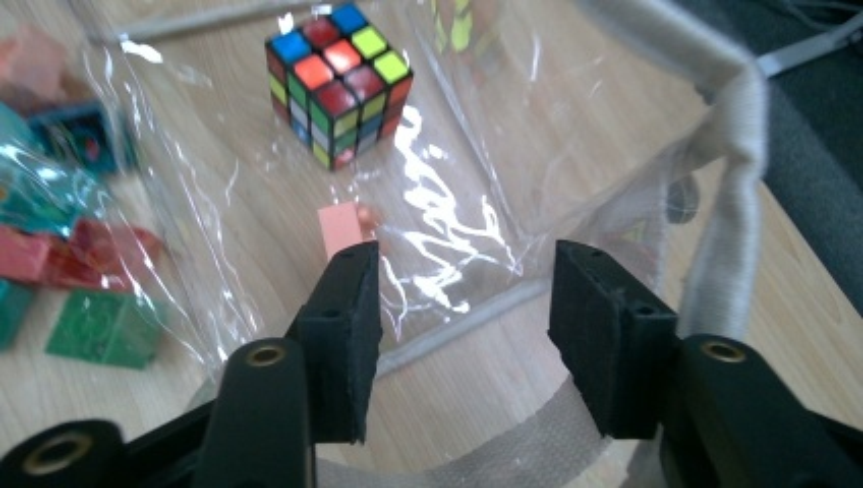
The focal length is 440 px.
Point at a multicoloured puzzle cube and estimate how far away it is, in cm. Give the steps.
Location: (340, 74)
Edge pixels: (292, 30), (384, 136)
Apparent size = √((384 - 292)² + (136 - 30)²) = 140 px
Physical size ≈ 7.6 cm
Distance = focal length × physical size / apparent size = 440 × 7.6 / 140 = 23.9 cm
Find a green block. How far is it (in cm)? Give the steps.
Location: (108, 324)
Edge pixels: (99, 363), (113, 293)
Apparent size = √((113 - 99)² + (363 - 293)²) = 71 px
Physical size ≈ 3.1 cm
Distance = focal length × physical size / apparent size = 440 × 3.1 / 71 = 19.2 cm
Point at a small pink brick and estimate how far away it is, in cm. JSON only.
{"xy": [25, 249], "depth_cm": 19.4}
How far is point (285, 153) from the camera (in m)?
0.27
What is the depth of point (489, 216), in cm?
28.6
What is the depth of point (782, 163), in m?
1.29
